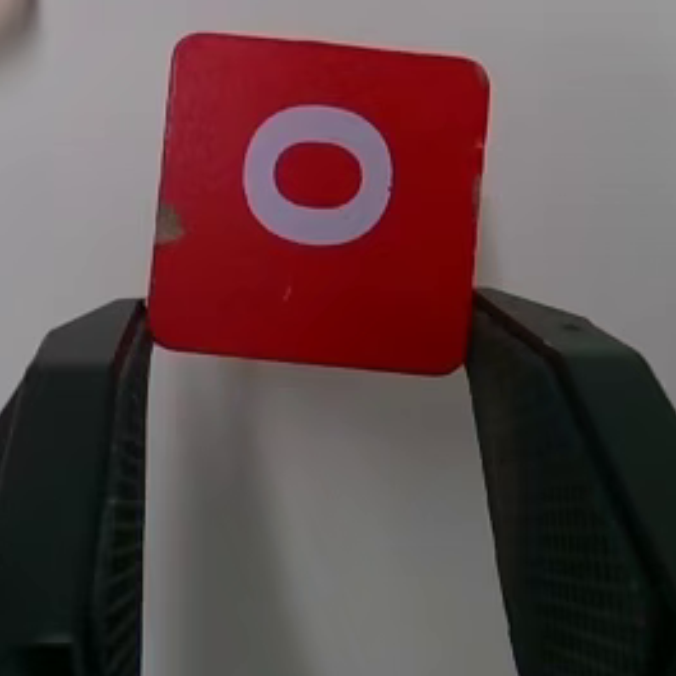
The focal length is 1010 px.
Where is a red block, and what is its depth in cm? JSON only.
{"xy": [322, 172], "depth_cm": 9.5}
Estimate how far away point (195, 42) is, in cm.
9.7
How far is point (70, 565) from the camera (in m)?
0.063
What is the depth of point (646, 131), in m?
0.137
